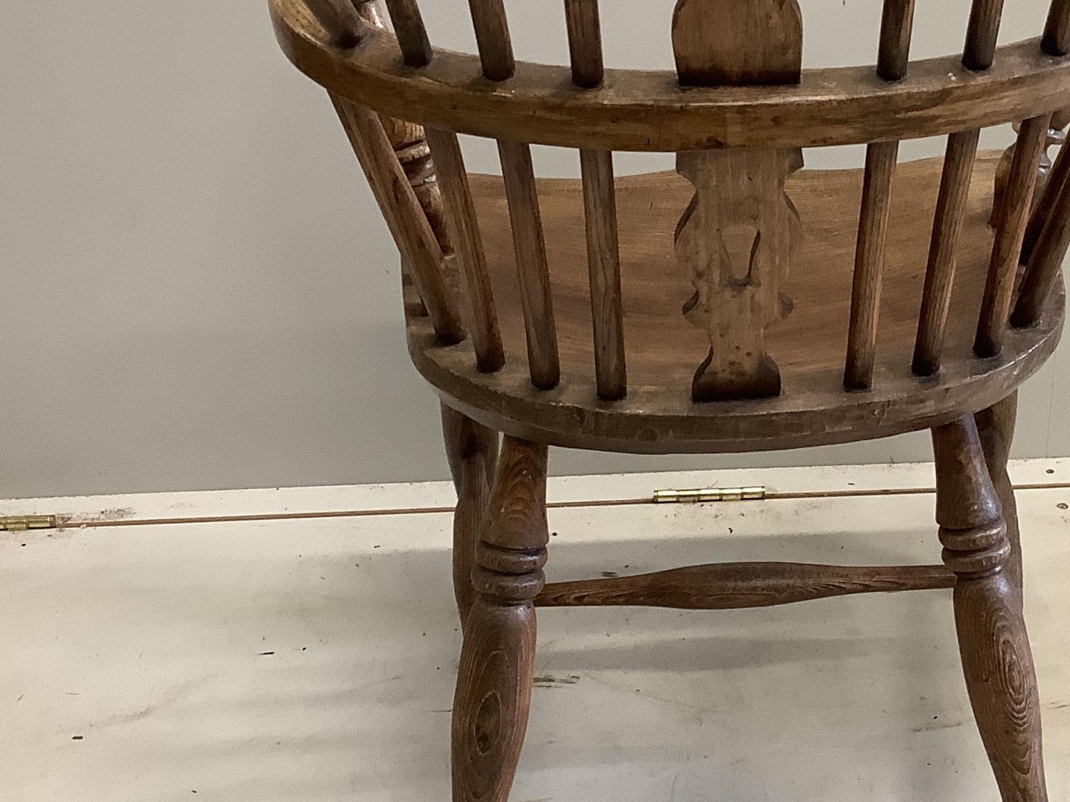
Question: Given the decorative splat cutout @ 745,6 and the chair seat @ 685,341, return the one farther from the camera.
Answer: The chair seat

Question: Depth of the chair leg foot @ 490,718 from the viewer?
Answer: 1.55 m

